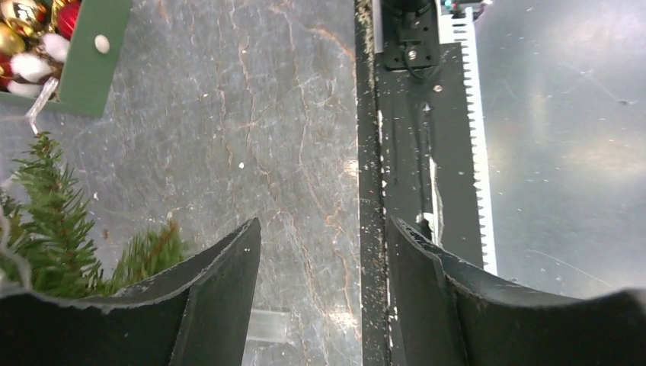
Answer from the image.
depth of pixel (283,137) ~42.8 cm.
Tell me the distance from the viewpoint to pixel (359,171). ~41.5 cm.
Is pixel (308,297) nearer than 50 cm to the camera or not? Yes.
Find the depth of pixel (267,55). ~44.6 cm.
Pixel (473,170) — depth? ~39.9 cm.
